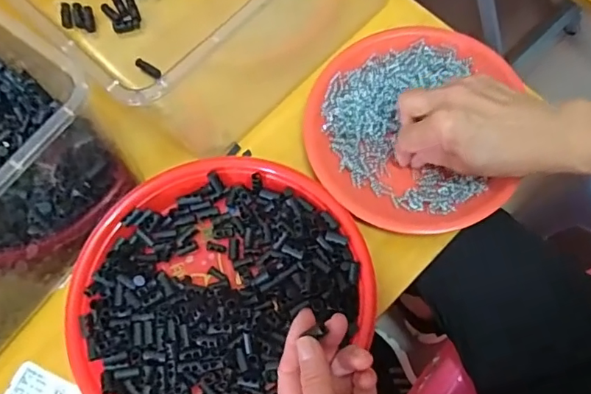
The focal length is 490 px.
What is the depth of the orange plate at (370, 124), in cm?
43.4
